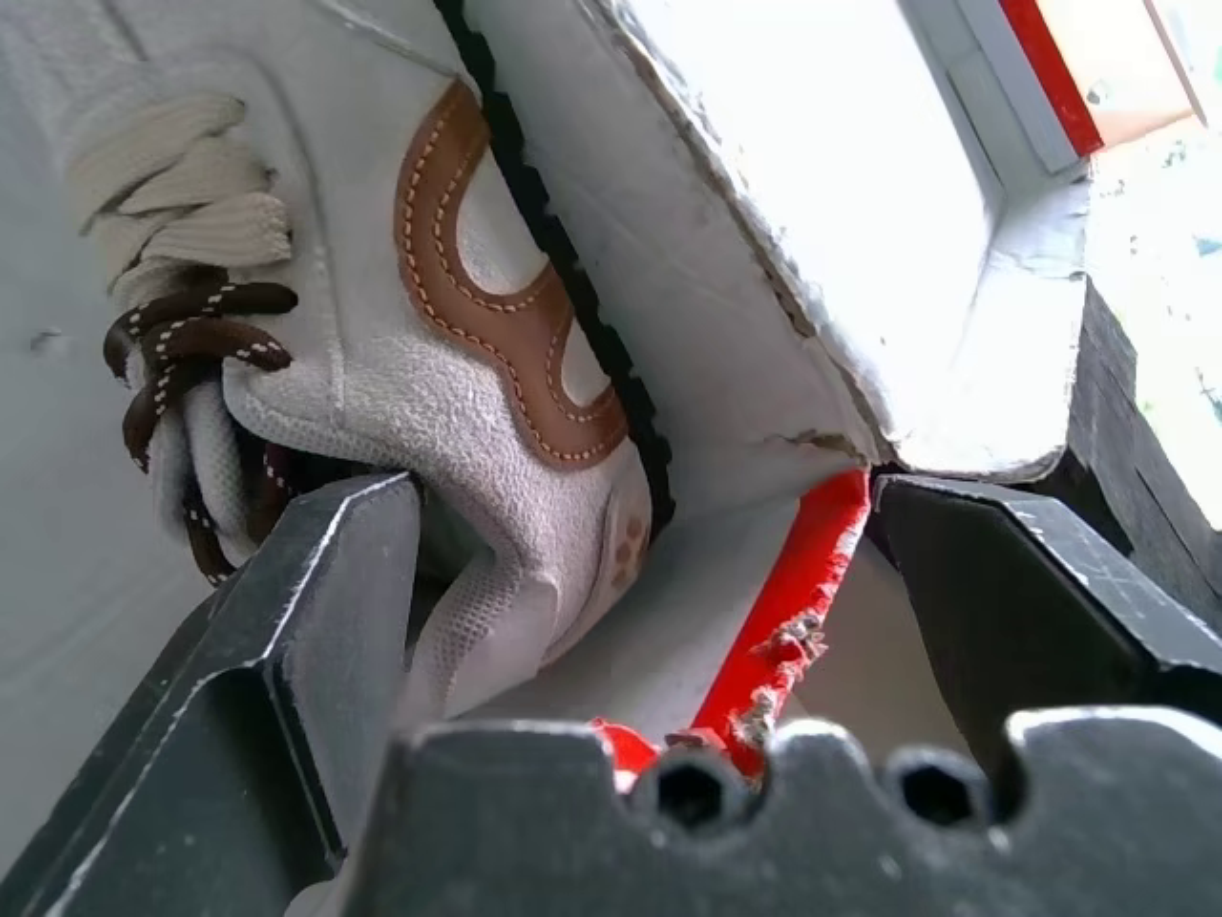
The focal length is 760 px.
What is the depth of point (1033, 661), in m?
0.072
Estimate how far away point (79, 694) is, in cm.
12.9
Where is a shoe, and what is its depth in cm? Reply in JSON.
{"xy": [337, 295], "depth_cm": 10.0}
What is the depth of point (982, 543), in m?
0.080
